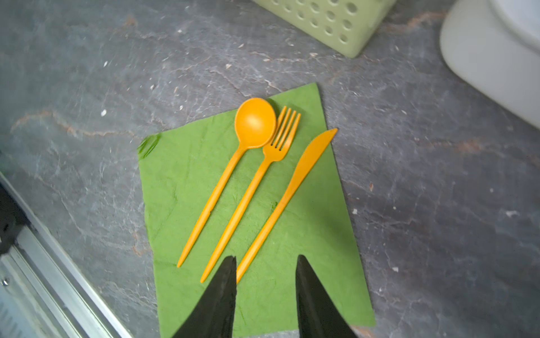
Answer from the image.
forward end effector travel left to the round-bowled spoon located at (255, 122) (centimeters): 11.4
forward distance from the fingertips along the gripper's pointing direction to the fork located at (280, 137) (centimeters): 11.2
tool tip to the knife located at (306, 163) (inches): 4.0
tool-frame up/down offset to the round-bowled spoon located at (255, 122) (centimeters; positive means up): 3.8
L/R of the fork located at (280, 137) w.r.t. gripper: right
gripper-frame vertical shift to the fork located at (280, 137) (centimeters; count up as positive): 2.5
